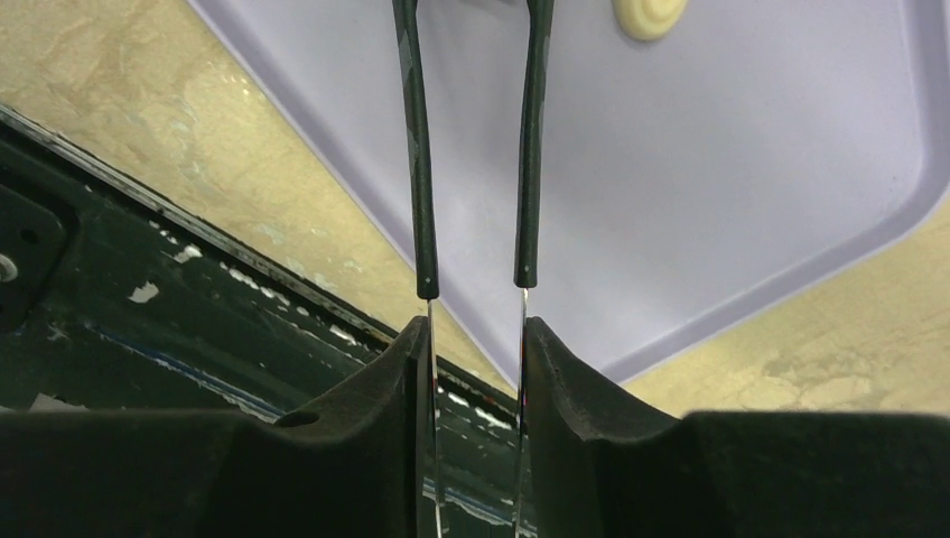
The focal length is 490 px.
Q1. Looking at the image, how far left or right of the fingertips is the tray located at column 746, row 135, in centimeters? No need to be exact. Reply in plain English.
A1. The lateral move that lines the hand up with the tray located at column 746, row 135 is 11 centimeters right.

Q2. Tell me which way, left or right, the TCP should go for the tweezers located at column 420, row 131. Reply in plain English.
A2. In this image, the tweezers located at column 420, row 131 sits on the gripper's left.

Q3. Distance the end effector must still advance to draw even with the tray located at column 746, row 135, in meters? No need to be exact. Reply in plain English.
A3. Measured along the approach axis, the fingertips are short of the tray located at column 746, row 135 by 0.09 meters.

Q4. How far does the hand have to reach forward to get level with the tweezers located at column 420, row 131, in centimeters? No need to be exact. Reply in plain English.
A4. To be level with the tweezers located at column 420, row 131, the gripper must still advance 3 centimeters.

